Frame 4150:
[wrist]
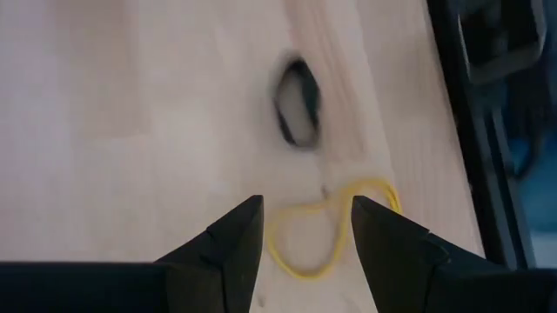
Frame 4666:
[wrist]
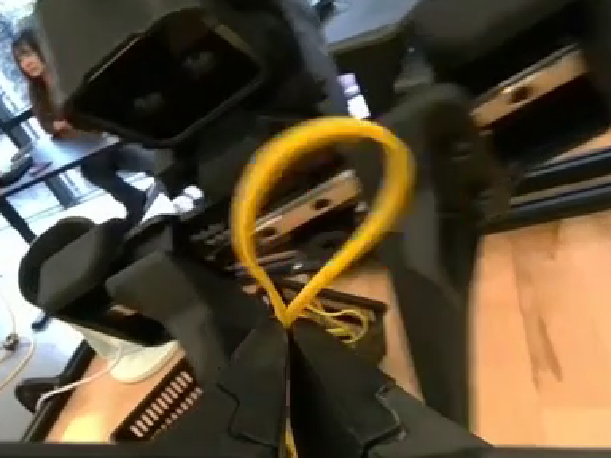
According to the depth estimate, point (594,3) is 12.3 cm from the camera.
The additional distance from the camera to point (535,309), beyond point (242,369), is 37.5 cm.
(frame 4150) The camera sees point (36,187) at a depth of 16.2 cm.
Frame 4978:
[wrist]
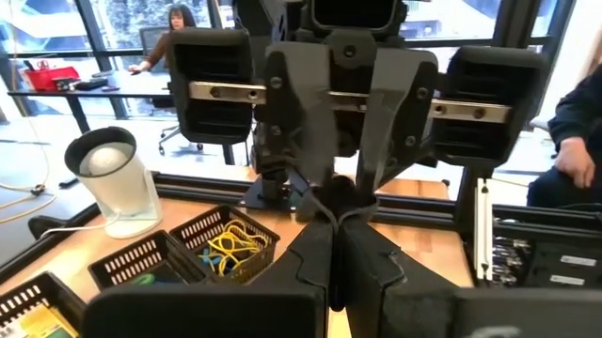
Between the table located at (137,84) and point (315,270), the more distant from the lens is the table located at (137,84).
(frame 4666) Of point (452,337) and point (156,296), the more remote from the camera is point (156,296).
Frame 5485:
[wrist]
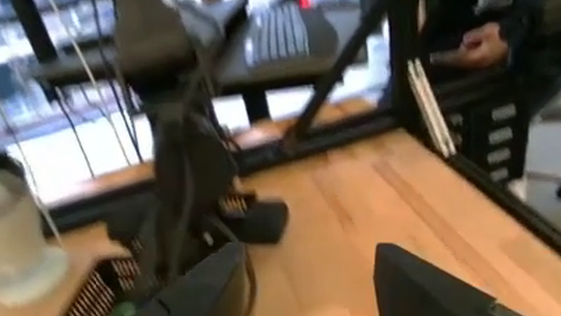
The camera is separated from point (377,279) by 10.3 cm.
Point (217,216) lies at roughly 46.4 cm from the camera.
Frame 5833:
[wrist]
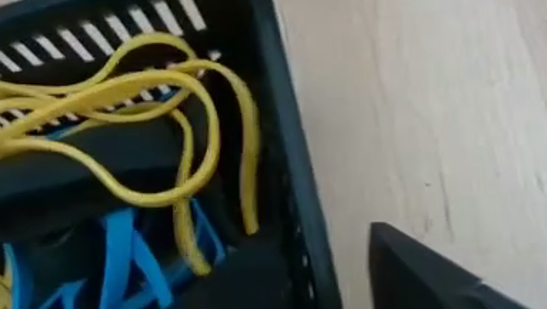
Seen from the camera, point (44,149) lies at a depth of 12.1 cm.
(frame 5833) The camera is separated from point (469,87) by 14.7 cm.
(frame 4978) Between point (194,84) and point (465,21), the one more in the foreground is point (194,84).
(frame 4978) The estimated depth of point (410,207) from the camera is 59.9 cm.
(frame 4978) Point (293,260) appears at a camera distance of 6.8 cm.
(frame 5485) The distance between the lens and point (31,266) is 59.3 cm.
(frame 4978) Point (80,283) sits 47.7 cm from the camera.
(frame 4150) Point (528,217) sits 17.8 cm from the camera.
